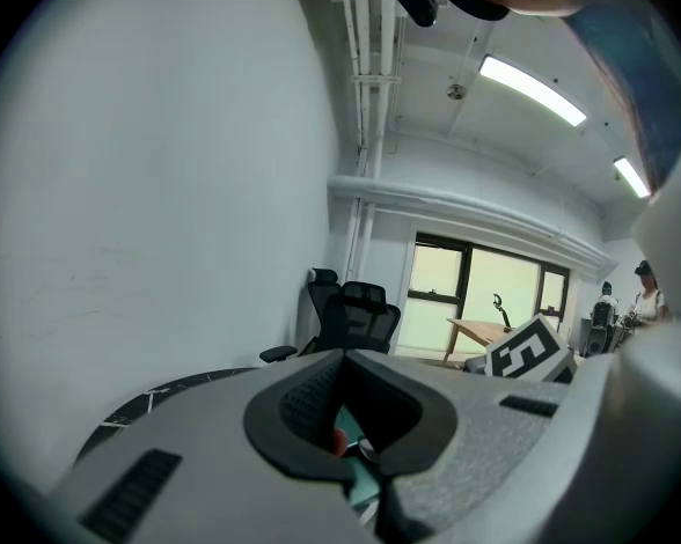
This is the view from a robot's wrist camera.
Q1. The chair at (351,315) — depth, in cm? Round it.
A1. The depth is 118 cm.

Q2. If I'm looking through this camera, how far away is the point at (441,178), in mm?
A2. Approximately 1927 mm.

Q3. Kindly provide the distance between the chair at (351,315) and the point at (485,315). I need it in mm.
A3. roughly 2505 mm

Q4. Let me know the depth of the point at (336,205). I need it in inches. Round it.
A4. I'd estimate 91 in.

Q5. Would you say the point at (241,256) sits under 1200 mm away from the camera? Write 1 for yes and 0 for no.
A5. 1

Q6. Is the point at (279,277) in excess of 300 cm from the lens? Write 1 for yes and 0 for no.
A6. 0

